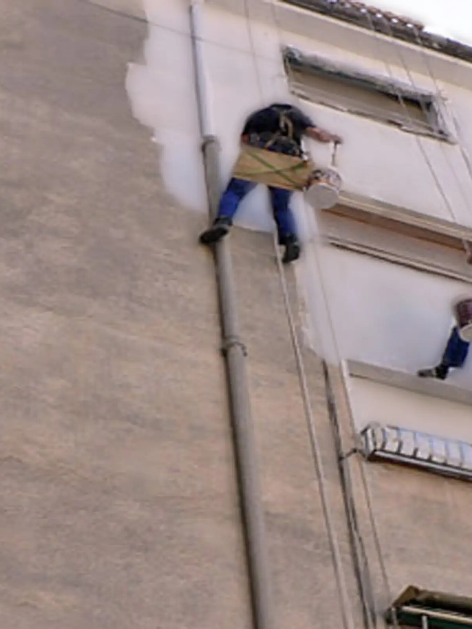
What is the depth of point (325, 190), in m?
12.844
